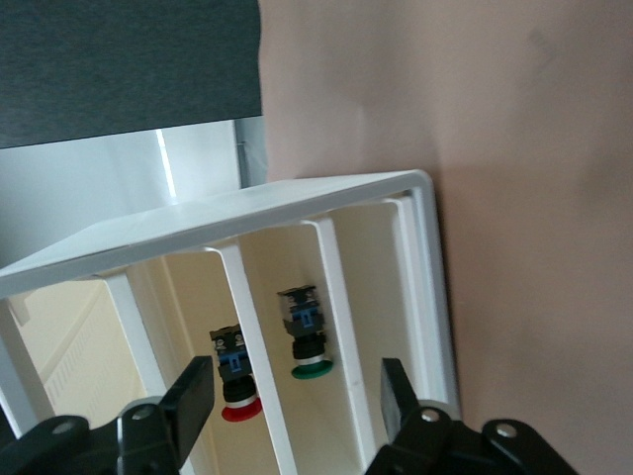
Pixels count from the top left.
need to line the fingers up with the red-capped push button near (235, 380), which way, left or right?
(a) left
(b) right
a

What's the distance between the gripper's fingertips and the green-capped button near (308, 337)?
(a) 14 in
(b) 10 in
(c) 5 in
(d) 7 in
d

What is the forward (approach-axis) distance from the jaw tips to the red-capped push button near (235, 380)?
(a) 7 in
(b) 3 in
a

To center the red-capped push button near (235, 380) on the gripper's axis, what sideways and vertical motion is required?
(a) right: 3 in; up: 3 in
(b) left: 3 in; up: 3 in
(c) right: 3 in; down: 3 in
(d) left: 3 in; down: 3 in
d

